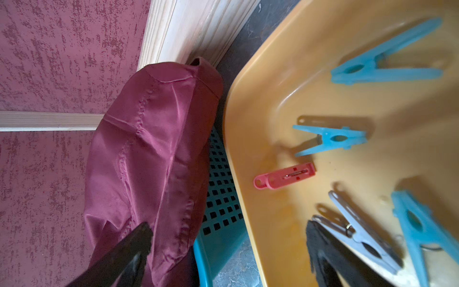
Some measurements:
**Question:** From the camera's spot, on which side of the red clip should I tell someone to look for the clothespin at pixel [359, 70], left or right?
(A) left
(B) right
**Answer:** B

**Question:** If a card slides sideways across the lens and the clothespin is still visible after the red clip is hidden, which side did the card come from, left or right?
(A) left
(B) right
**Answer:** A

